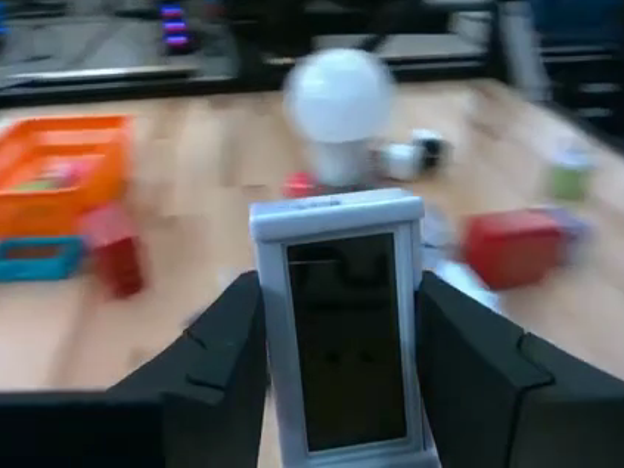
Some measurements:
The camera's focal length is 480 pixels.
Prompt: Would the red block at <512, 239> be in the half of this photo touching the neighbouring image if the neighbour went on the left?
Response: No.

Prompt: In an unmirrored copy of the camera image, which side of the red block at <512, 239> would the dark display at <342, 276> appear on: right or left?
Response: Left.

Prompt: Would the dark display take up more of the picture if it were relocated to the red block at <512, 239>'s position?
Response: No.

